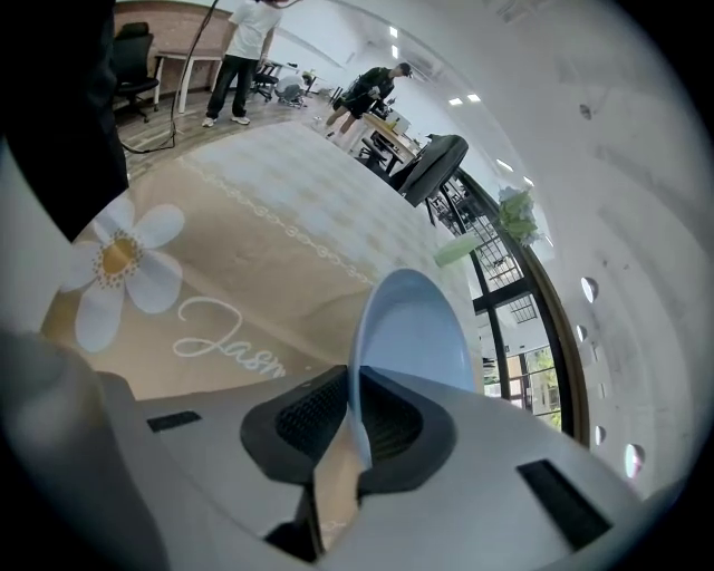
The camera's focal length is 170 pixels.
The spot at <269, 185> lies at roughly 22.6 centimetres from the camera.
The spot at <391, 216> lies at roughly 41.2 centimetres from the camera.
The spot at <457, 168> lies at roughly 109.9 centimetres from the camera.
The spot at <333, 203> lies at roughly 29.7 centimetres from the camera.
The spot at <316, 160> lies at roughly 34.1 centimetres from the camera.
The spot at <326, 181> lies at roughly 32.0 centimetres from the camera.
